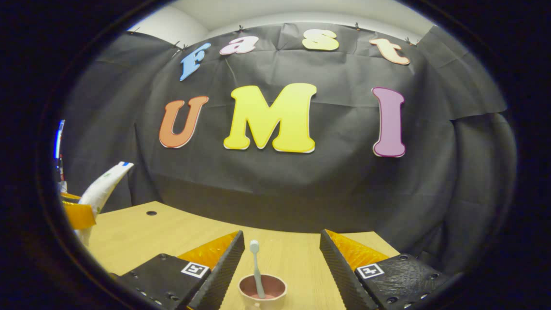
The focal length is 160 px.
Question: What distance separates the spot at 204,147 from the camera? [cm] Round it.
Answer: 61 cm

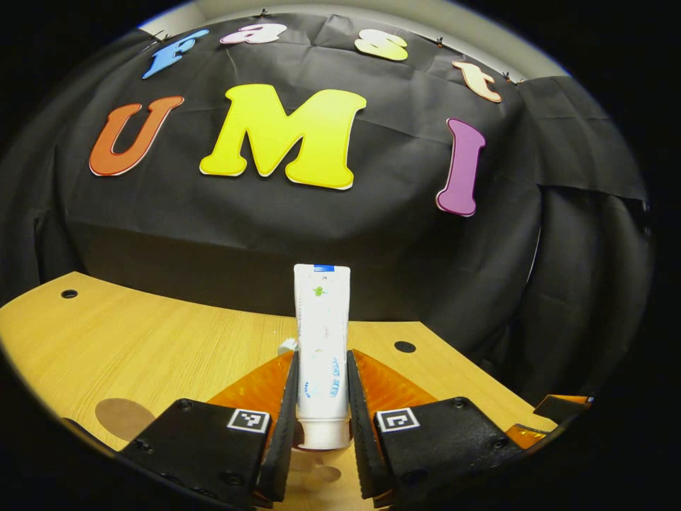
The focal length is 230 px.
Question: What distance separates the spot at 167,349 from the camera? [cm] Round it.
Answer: 25 cm

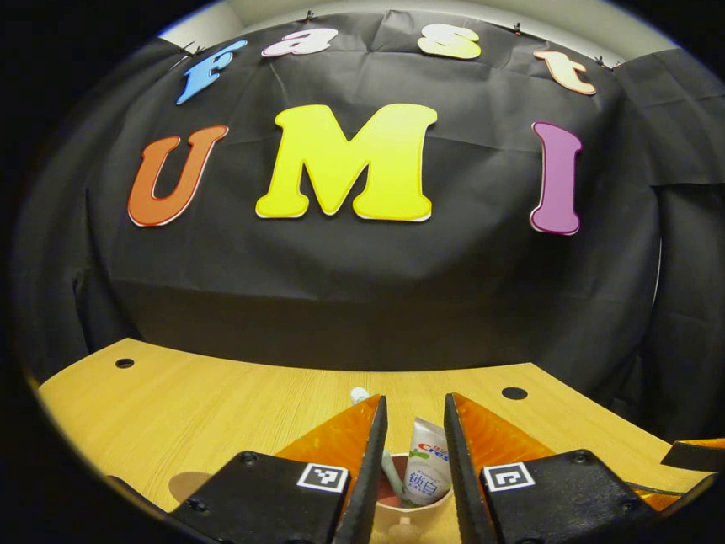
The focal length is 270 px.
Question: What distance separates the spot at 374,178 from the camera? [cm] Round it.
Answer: 48 cm

